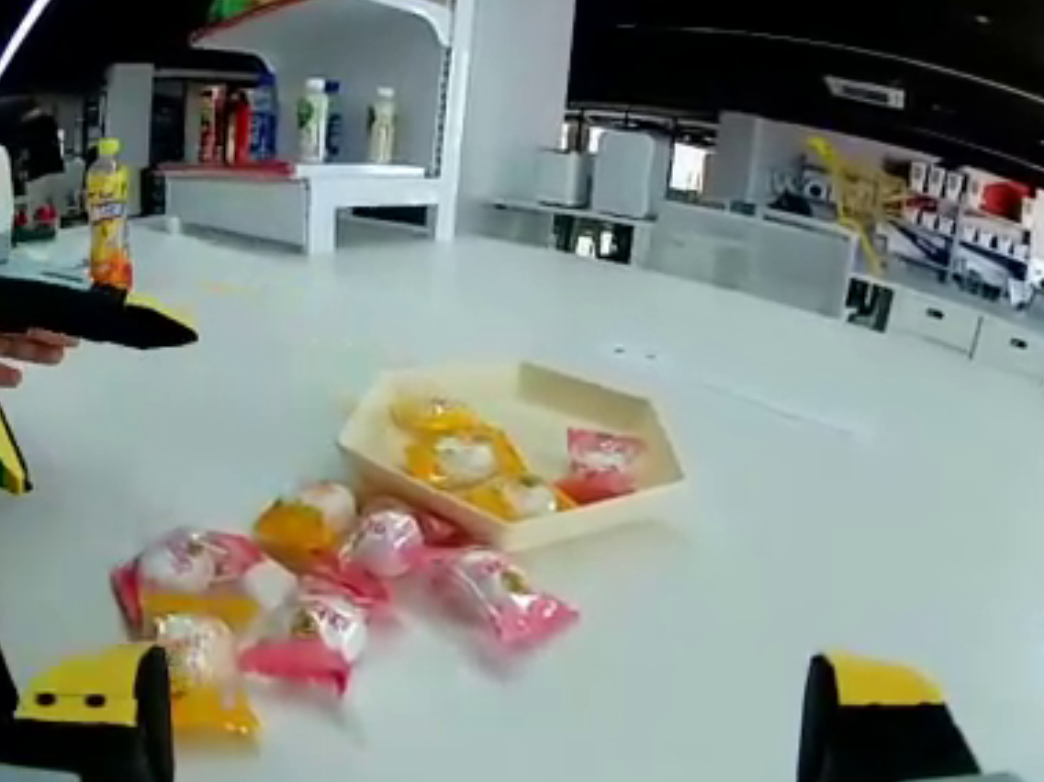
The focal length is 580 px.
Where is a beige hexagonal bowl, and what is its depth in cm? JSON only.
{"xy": [533, 400], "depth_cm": 44.9}
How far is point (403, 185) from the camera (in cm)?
114.7
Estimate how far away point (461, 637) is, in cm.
23.2
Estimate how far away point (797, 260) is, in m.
1.05
